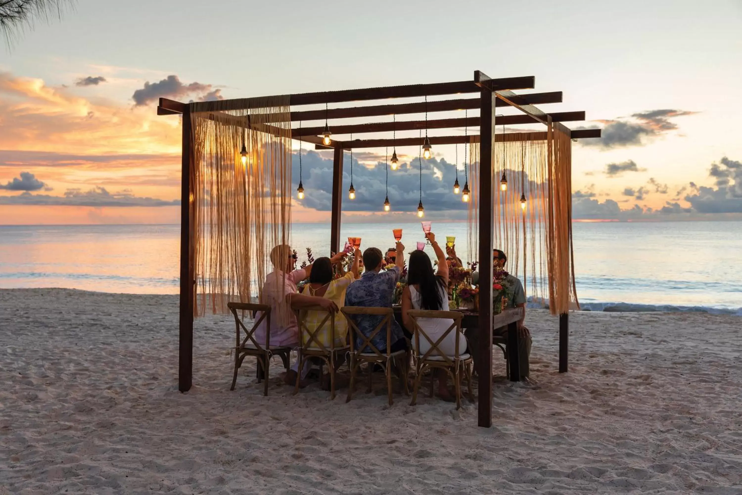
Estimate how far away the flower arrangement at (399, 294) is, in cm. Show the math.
Edge pixels: (400, 282), (392, 306)
Actual span ≈ 25.2 cm
Apparent span = √((400 - 392)² + (306 - 282)²) = 25 px
Focal length ≈ 630 px
Distance = focal length · actual span / apparent span = 630 · 25.2 / 25 = 635.0 cm
